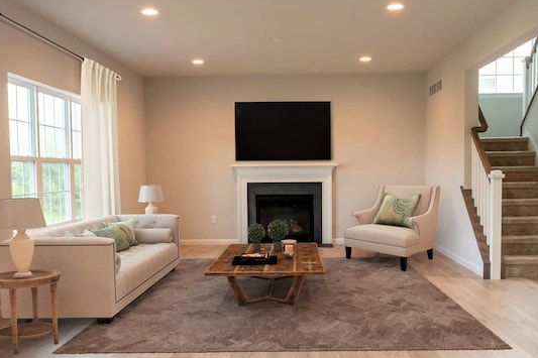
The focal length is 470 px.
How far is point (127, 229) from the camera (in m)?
4.91
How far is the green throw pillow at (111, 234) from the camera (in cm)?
461.7
